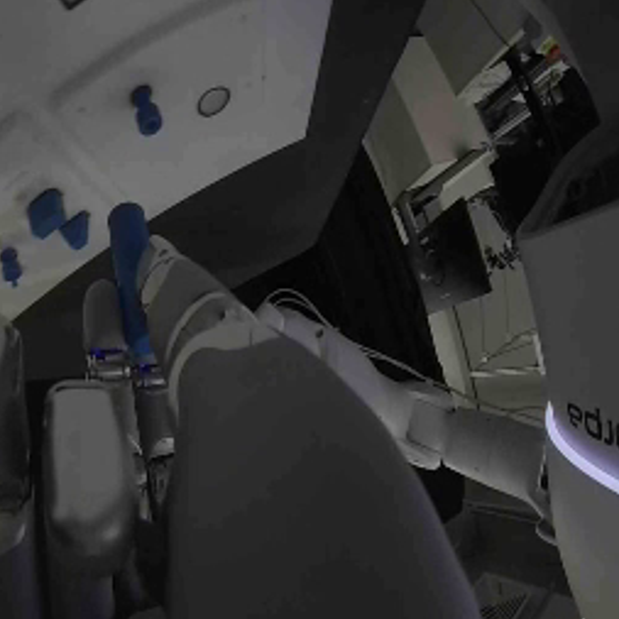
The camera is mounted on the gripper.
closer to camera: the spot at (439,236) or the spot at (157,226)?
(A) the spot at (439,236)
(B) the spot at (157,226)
B
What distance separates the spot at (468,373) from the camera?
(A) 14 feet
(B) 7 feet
A
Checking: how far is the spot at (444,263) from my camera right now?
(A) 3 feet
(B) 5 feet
B
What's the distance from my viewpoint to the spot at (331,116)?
1 foot
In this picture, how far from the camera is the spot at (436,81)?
5 feet
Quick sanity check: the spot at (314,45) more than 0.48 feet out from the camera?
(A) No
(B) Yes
B
